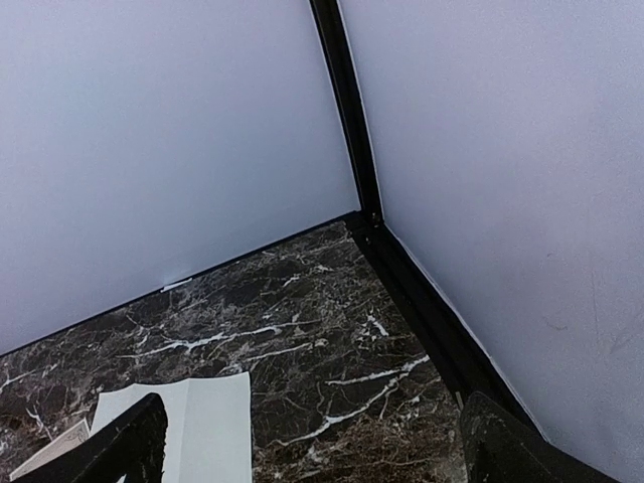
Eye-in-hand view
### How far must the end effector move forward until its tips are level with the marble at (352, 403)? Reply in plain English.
About 16.8 centimetres, forward only.

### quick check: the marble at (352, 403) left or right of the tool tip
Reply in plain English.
Confirmed: right.

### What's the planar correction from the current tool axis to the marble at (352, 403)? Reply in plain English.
It's 4.1 centimetres right and 21.1 centimetres down.

